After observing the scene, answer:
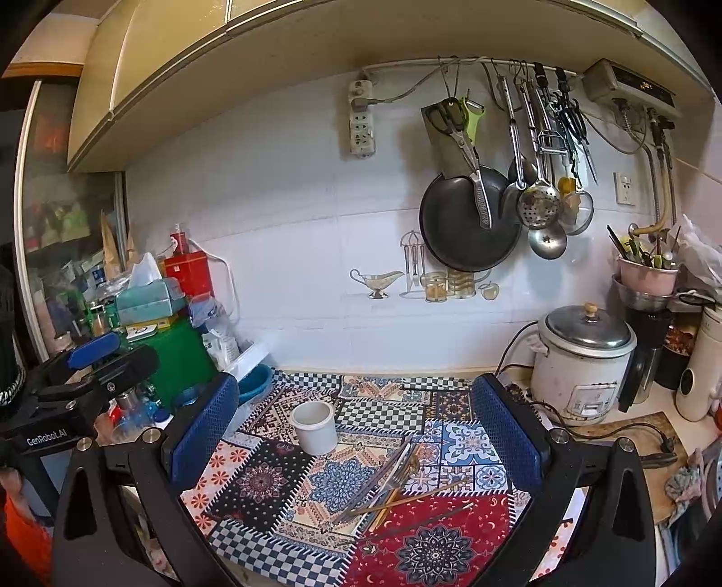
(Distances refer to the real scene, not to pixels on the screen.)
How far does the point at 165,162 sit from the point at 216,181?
277mm

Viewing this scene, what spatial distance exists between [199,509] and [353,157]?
0.829m

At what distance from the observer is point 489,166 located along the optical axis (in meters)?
0.524

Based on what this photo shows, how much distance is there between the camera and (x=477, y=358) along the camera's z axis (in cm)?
67.8

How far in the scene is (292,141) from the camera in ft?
2.032

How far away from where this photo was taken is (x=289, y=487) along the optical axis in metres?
0.432

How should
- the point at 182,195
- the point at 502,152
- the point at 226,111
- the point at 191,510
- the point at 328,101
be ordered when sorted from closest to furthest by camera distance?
the point at 191,510, the point at 502,152, the point at 328,101, the point at 226,111, the point at 182,195

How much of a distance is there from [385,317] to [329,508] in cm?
46.8

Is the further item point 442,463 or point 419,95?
point 419,95

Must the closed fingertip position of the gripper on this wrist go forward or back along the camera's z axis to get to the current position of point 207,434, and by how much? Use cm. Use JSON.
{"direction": "back", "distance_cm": 5.0}

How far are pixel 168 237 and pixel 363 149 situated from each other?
0.720 m

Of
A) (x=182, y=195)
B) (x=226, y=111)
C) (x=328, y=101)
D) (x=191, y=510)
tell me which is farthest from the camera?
(x=182, y=195)

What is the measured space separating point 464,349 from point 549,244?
0.344m

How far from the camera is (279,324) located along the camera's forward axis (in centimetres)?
78.9

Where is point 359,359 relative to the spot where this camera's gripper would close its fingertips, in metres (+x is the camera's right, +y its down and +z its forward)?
(0.018, 0.132, 0.631)

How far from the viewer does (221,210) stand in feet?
2.379

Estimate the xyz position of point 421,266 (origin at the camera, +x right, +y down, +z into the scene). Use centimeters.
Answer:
(16.3, -7.7, 64.4)

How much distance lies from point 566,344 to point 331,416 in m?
0.482

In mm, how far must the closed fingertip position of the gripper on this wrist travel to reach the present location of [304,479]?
458

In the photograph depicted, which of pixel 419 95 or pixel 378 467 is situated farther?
pixel 419 95

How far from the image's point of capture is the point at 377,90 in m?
0.522

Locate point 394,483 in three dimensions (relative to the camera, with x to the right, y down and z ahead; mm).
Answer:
(76, 335, 422)

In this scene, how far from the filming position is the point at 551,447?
0.060 metres

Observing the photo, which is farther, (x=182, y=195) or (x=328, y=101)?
(x=182, y=195)

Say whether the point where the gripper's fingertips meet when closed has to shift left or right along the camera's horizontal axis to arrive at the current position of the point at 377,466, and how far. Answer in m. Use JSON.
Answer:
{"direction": "right", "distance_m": 0.048}

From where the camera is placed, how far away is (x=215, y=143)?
664mm

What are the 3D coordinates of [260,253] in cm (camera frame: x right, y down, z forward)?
(-25.6, -12.5, 73.5)
